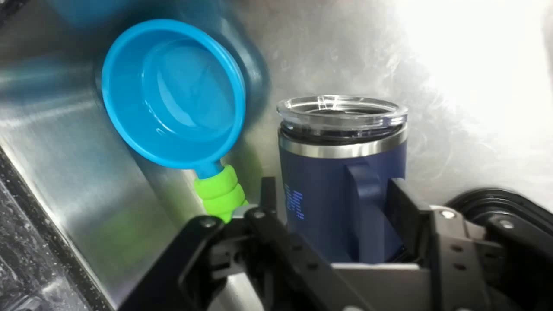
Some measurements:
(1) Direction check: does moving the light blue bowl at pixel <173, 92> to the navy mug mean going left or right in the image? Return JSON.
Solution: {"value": "right"}
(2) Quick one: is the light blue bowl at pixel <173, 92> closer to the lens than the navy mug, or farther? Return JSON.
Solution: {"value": "farther"}
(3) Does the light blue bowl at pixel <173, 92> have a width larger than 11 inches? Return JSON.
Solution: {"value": false}
